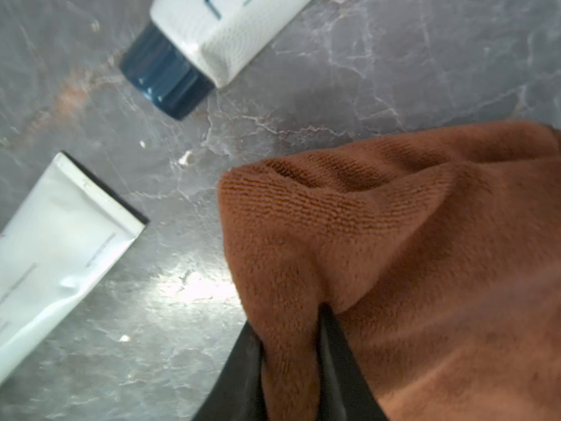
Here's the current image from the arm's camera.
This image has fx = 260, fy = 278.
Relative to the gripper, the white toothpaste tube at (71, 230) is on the left.
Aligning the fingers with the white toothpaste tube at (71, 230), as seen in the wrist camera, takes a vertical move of 1.6cm up.
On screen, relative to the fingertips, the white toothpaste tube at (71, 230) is higher.
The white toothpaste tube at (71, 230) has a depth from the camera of 12.4cm.
